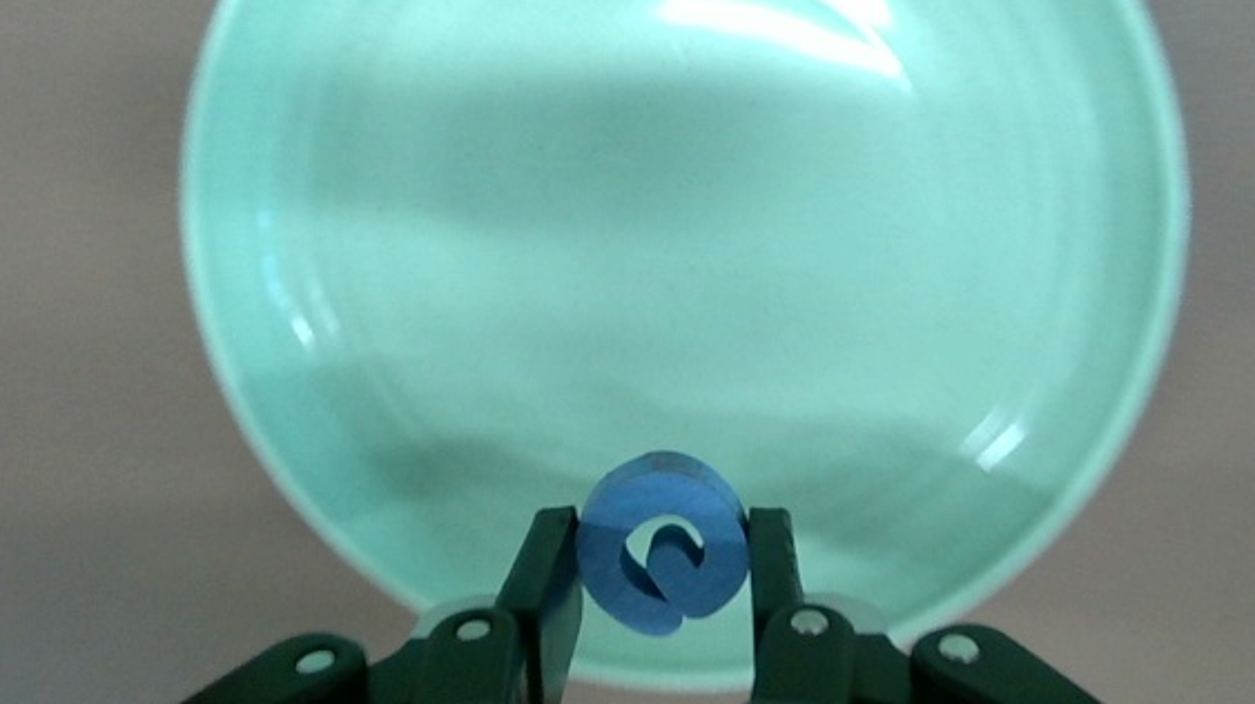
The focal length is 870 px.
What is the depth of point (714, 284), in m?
0.197
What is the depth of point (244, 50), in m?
0.167
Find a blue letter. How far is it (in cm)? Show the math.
Pixel: (654, 542)
Edges: (600, 606), (724, 482)
Apparent size = √((724 − 600)² + (606 − 482)²) = 175 px
True size ≈ 3.0 cm
Distance from the camera = focal length × true size / apparent size = 870 × 3.0 / 175 = 14.9 cm
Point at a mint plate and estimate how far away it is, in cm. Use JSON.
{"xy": [444, 192], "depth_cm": 19.3}
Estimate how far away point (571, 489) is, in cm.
20.6
